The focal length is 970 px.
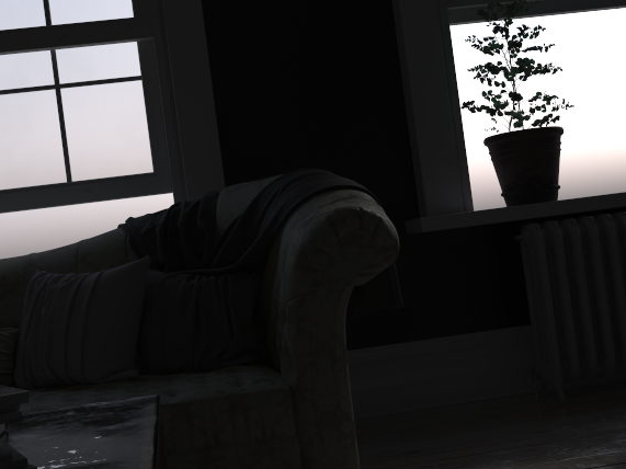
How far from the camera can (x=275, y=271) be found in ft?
11.3

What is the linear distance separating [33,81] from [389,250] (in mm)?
2254

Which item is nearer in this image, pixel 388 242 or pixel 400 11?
pixel 388 242

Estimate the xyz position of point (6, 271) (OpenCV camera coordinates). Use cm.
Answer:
(-124, 15, 387)

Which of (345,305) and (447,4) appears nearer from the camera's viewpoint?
(345,305)

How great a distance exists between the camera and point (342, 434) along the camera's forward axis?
2.97 m

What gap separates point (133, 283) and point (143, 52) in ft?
4.78

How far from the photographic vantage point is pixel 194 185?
4.46 metres

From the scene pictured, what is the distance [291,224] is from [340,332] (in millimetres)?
499

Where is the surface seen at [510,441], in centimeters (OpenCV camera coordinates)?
(76, 80, 375)

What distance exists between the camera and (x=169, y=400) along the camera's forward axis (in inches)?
116

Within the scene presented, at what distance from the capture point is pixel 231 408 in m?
2.93

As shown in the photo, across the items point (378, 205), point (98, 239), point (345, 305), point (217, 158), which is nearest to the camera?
point (345, 305)

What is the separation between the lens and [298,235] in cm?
308

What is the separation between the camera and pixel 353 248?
2995mm

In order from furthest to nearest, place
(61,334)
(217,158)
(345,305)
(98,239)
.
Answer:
(217,158) > (98,239) > (61,334) > (345,305)

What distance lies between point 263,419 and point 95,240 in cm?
137

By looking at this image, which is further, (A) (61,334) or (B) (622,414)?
(B) (622,414)

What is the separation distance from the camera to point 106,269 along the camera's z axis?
384cm

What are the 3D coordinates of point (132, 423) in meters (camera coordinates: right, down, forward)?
(-0.31, 0.32, 1.65)

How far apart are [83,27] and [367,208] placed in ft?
6.78

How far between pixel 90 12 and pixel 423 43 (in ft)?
5.15

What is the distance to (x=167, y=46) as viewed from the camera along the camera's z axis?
14.8ft
